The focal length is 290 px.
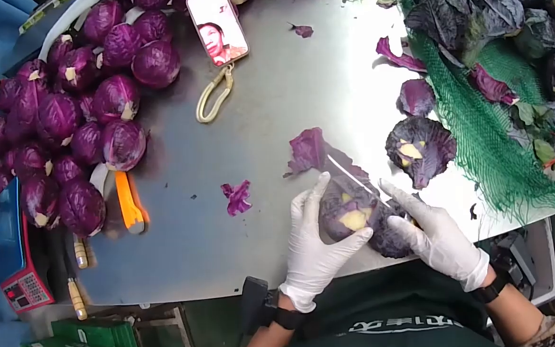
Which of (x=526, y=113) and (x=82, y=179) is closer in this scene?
(x=526, y=113)

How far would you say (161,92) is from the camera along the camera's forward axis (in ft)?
1.822

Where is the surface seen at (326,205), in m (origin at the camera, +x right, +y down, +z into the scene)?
(0.060, 0.040, 0.352)

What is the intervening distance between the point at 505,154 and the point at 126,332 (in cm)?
108.8

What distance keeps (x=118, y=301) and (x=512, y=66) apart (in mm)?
896

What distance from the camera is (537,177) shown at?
1.083 ft

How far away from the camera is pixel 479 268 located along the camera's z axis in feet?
0.865

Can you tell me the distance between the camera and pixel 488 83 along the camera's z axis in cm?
40.3

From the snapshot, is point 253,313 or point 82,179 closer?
point 253,313

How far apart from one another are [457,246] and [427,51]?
1.086ft

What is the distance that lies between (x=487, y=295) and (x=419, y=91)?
337 mm

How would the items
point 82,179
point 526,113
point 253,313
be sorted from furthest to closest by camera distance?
1. point 82,179
2. point 526,113
3. point 253,313

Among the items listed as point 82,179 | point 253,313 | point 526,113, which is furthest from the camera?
point 82,179

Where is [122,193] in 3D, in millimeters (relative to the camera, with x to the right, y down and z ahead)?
(-300, 32, 501)

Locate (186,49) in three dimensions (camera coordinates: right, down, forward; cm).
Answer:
(-21.0, -27.1, 58.5)

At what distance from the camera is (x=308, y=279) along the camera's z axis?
33.1 cm

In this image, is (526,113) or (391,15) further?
(391,15)

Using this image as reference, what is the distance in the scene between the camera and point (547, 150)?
1.137 feet

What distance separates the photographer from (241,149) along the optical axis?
0.487 metres

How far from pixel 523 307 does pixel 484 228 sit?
164 millimetres

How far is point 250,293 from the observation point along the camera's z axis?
33.2 cm

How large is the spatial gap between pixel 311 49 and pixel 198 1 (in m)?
0.236

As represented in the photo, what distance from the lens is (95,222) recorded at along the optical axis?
18.15 inches
